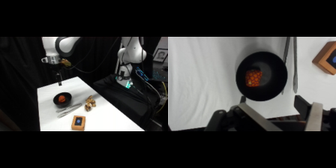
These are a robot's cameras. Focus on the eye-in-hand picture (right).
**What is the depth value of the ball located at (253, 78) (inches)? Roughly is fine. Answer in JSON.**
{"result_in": 13}

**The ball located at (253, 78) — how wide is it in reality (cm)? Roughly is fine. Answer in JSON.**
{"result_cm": 6}

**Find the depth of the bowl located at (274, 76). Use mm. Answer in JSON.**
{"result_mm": 353}

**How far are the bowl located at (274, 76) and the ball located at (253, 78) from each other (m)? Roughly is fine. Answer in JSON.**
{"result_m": 0.08}

